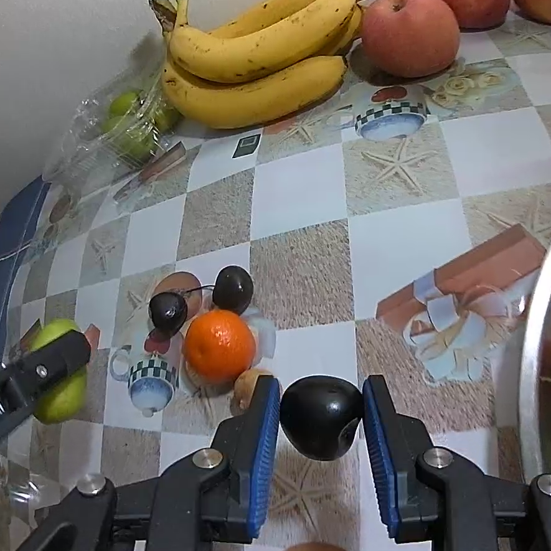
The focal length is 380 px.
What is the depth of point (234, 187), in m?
0.27
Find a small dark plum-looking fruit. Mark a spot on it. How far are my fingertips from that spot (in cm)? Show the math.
Where the fingertips would meet: at (319, 393), depth ≈ 12.9 cm
Small dark plum-looking fruit: at (233, 286), depth ≈ 21.7 cm
Forward = object depth - fingertip depth = 21.7 - 12.9 = 8.8 cm
Right of the fingertips ≈ -4.9 cm
Down from the fingertips ≈ -3.8 cm
Distance = √(forward² + right² + down²) = √(8.8² + (-4.9)² + (-3.8)²) = 10.8 cm
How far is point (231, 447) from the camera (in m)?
0.09
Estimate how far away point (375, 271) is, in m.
0.20
